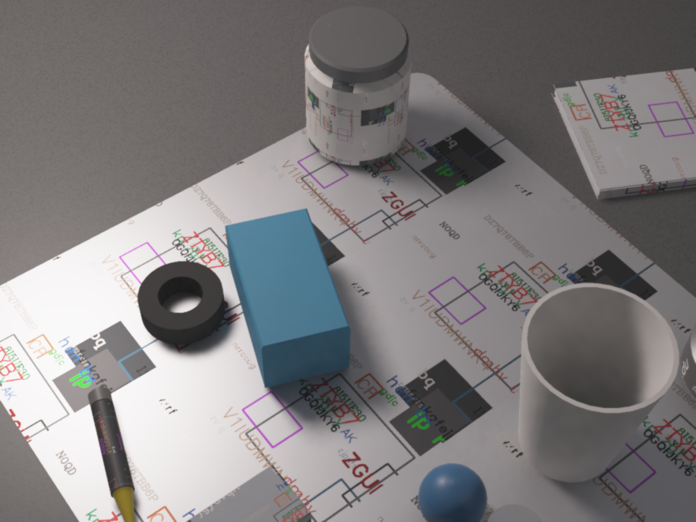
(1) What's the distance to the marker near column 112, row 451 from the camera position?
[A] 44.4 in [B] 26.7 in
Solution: B
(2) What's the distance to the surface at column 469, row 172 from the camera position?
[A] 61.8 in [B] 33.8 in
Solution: B
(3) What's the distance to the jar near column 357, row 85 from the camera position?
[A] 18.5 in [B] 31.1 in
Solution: B
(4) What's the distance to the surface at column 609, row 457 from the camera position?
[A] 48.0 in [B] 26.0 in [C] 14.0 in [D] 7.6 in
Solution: B
